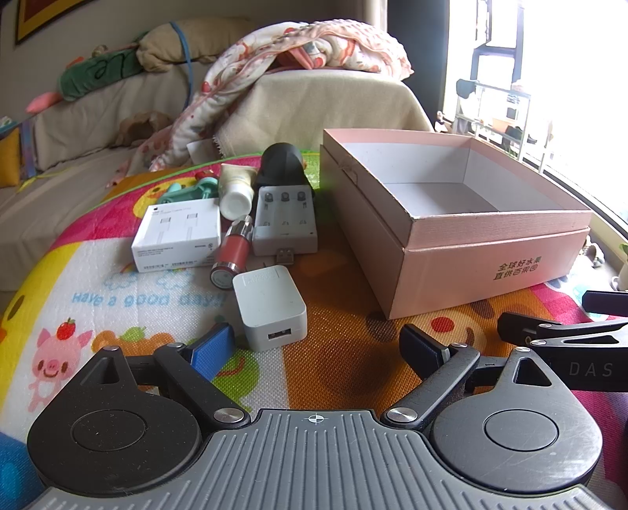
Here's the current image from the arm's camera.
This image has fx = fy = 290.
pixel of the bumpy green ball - not in view
